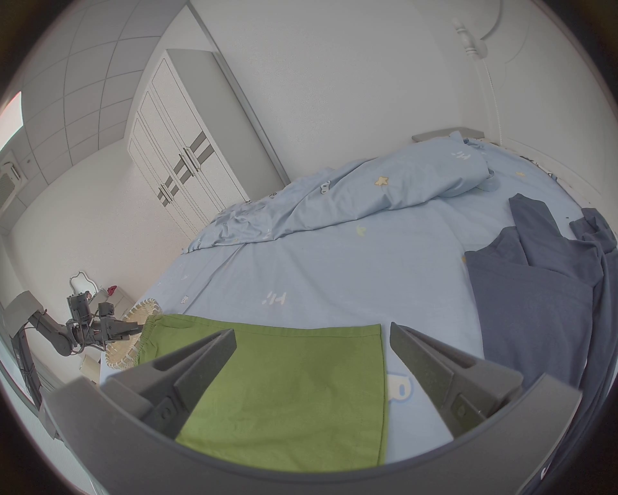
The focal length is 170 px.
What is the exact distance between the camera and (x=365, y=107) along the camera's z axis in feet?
3.06

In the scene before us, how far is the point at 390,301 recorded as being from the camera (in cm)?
20.0

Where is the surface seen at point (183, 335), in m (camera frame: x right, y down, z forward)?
(-0.295, 0.210, 0.309)

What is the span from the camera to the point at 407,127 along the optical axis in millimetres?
912

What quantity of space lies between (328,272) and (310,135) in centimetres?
132.8

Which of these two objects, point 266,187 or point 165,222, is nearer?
point 266,187

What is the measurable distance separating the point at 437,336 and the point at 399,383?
64 millimetres

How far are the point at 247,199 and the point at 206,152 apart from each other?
1.614 feet

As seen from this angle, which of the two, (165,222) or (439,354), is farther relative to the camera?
(165,222)

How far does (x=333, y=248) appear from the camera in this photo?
347mm

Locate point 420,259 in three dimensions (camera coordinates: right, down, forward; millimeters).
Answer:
(173, 19, 224)

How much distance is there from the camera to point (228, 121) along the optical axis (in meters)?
1.05

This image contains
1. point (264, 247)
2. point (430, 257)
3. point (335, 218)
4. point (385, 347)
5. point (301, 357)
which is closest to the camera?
point (385, 347)

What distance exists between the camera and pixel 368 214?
38.3 centimetres

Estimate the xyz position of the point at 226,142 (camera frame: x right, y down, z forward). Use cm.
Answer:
(-60.9, -77.5, 103.6)

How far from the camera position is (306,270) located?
12.92 inches

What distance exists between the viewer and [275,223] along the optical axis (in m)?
0.52

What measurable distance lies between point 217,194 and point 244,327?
1.35 meters

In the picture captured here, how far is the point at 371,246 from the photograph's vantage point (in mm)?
301

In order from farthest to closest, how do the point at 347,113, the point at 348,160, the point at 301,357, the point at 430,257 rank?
the point at 348,160 > the point at 347,113 > the point at 430,257 > the point at 301,357

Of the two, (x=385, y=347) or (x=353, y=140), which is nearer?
(x=385, y=347)

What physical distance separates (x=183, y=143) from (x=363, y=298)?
5.400ft

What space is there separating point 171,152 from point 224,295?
1.60 meters
